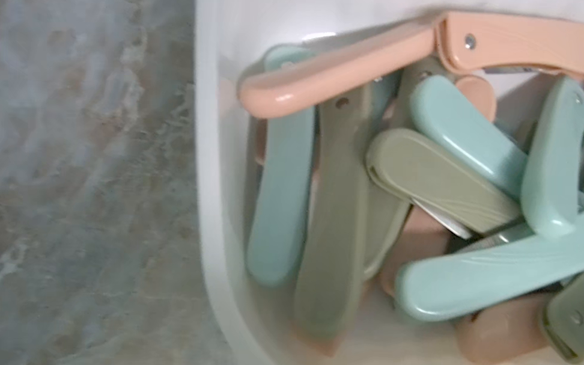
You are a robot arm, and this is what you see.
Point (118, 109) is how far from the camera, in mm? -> 189
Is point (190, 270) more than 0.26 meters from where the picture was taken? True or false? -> False.
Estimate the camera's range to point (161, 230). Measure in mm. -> 175
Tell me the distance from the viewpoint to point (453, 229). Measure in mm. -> 161
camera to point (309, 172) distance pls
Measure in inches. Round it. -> 7
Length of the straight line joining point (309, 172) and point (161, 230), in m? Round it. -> 0.07
